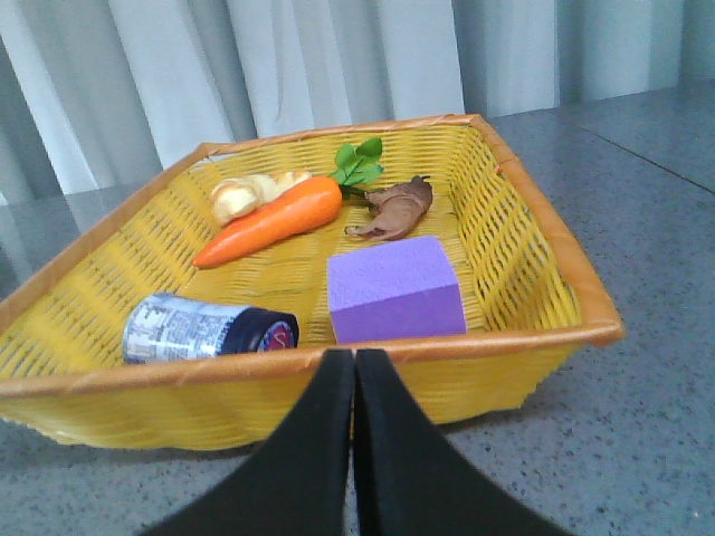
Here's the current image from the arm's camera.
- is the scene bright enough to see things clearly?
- yes, it's well lit
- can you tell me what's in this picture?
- a yellow basket with a brown rim sits on a speckled grey surface, holding a carrot, a purple block, a can and a couple of other food-like items, with a dark gripper part in front.
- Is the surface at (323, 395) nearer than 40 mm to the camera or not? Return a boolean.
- False
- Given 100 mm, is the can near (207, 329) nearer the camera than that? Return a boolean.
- False
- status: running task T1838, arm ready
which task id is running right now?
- T1838
